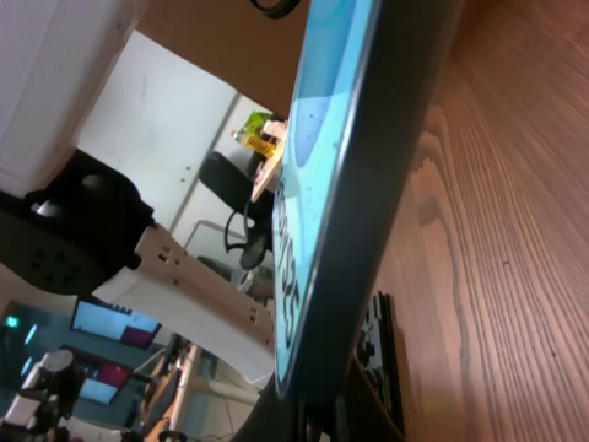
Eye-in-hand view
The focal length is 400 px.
How far is the spot at pixel (531,267) from me, looking through this camera? Tell me briefly.
=> About 14.5 inches.
How far into the scene is the spot at pixel (335,398), counting from the camera? Tell me briefly.
=> Its depth is about 2.7 inches.
Camera-to-spot at pixel (146,236) range? Tell me briefly.
=> Close to 13.2 inches.
Tell me whether the spot at pixel (217,154) is closer to the camera than the spot at pixel (482,210).
=> no
